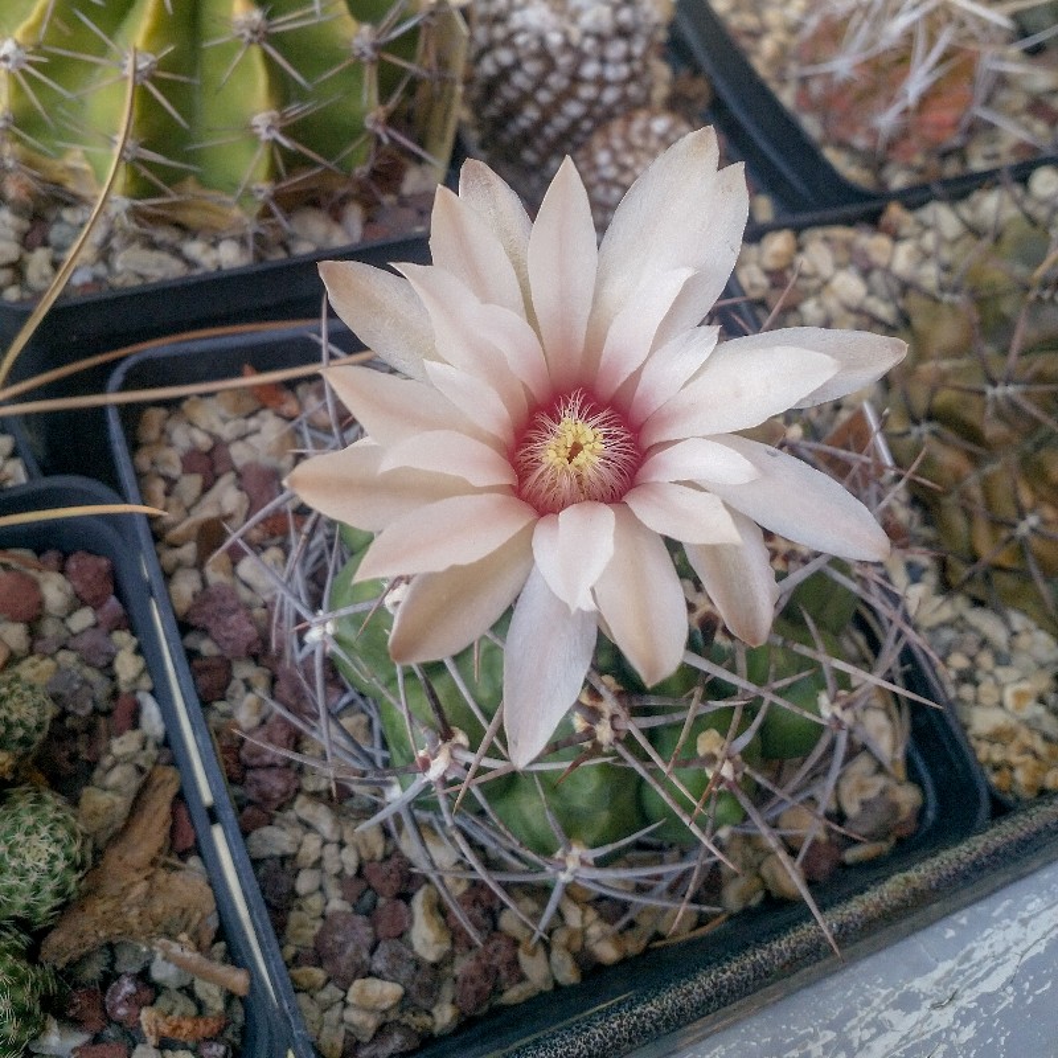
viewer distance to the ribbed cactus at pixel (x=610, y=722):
6in.
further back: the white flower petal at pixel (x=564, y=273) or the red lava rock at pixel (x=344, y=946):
The red lava rock.
